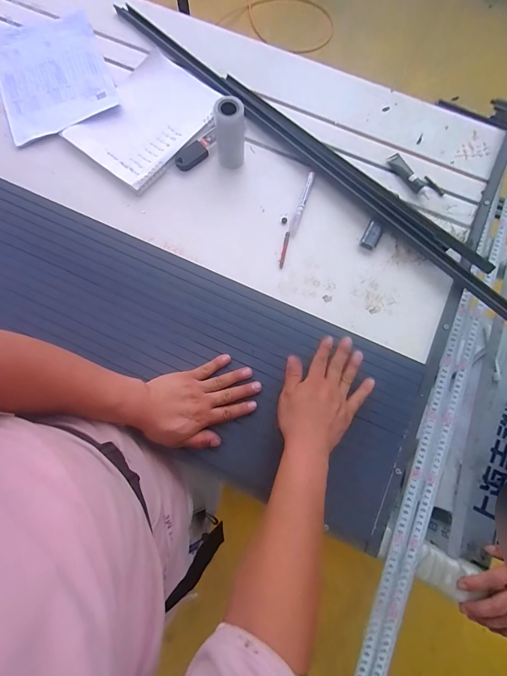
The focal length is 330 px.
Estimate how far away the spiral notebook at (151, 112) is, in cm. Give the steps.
Endpoints: (189, 73), (100, 166)
Real size ≈ 24.1 cm
Apparent size = √((189 − 100)² + (166 − 73)²) = 129 px
Distance from the camera = focal length × real size ÷ apparent size = 330 × 24.1 ÷ 129 = 61.7 cm
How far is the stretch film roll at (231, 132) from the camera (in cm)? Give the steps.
Endpoints: (227, 96), (231, 169)
Real size ≈ 12.6 cm
Apparent size = √((231 − 227)² + (169 − 96)²) = 73 px
Distance from the camera = focal length × real size ÷ apparent size = 330 × 12.6 ÷ 73 = 57.0 cm
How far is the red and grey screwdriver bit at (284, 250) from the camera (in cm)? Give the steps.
Endpoints: (288, 231), (279, 269)
Real size ≈ 6.7 cm
Apparent size = √((288 − 279)² + (269 − 231)²) = 39 px
Distance from the camera = focal length × real size ÷ apparent size = 330 × 6.7 ÷ 39 = 56.7 cm
